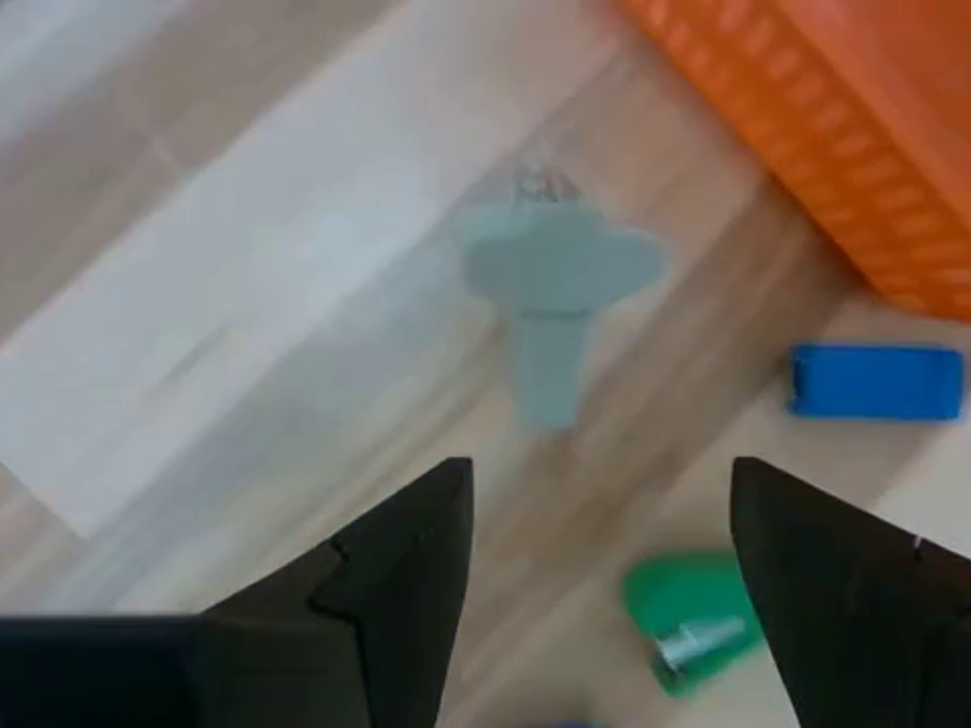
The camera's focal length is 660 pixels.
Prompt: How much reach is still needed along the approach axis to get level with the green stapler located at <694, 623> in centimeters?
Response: about 2.5 cm

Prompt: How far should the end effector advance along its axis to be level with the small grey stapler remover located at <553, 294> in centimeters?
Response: about 2.9 cm

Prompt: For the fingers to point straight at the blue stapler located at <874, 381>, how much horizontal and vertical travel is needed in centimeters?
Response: right 6.7 cm / up 0.1 cm

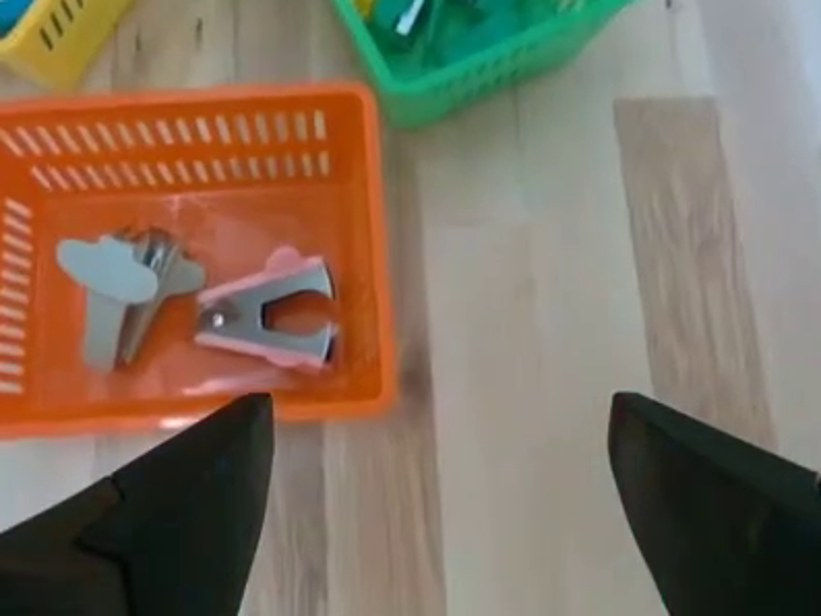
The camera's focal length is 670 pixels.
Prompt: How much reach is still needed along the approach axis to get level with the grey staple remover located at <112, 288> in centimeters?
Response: about 11.9 cm

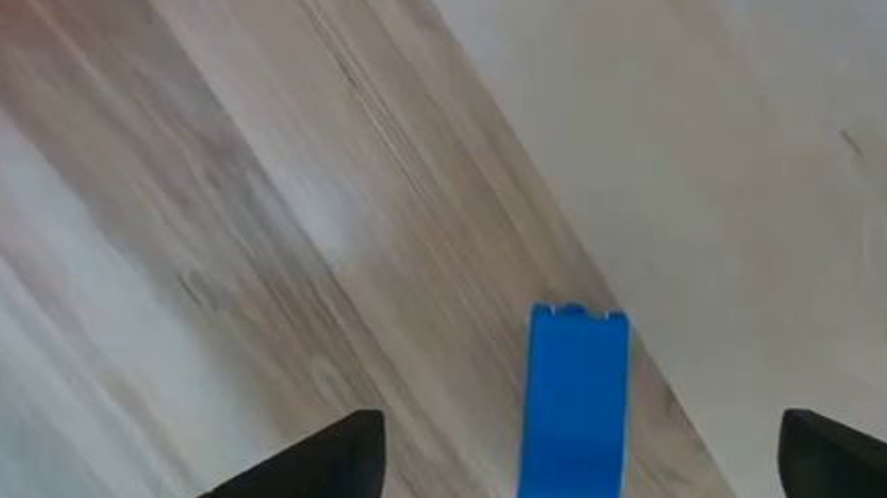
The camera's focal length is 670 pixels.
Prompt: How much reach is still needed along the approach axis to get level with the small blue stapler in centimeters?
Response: about 0.6 cm

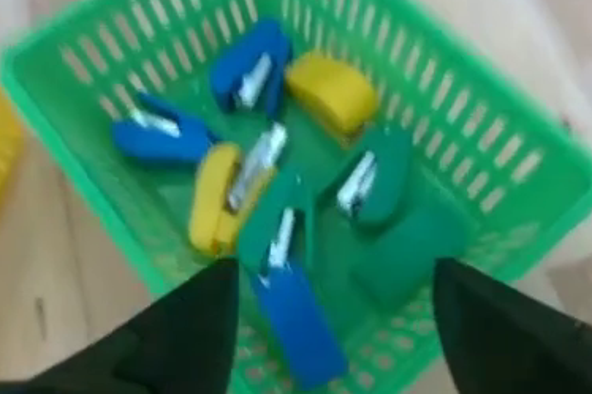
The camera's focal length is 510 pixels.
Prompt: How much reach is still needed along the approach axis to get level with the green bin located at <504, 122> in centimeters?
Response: about 5.3 cm

